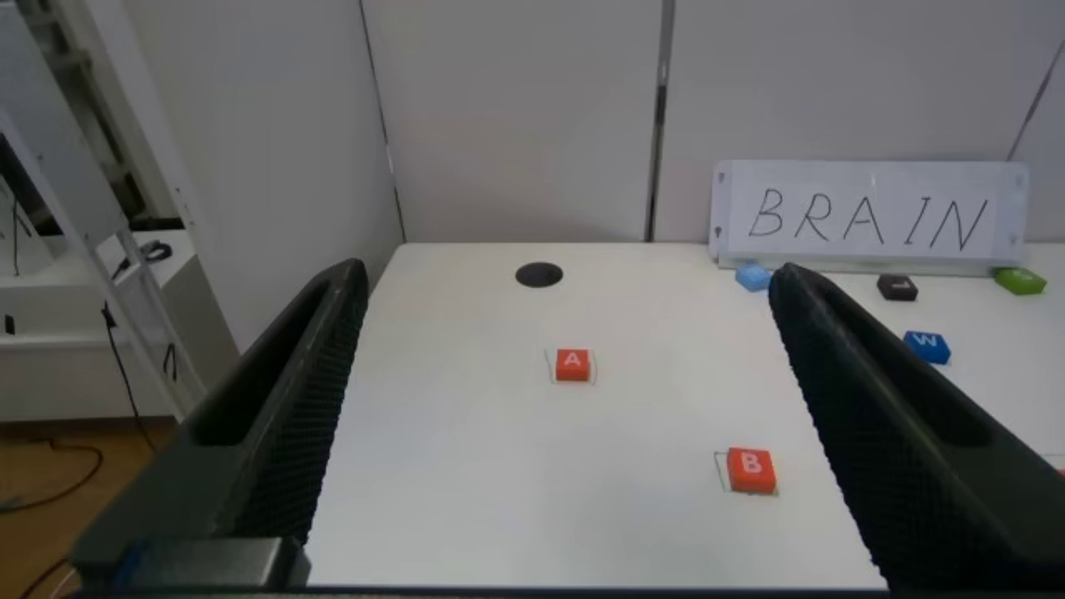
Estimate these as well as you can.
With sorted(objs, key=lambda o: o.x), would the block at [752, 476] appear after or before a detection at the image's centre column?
after
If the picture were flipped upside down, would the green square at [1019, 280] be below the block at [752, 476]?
yes
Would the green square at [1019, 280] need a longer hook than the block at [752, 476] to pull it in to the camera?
yes
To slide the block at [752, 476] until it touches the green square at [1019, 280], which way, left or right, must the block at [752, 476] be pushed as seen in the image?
right
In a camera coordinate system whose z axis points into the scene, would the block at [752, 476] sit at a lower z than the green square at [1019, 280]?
yes
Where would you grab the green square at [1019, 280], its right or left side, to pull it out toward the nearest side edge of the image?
right
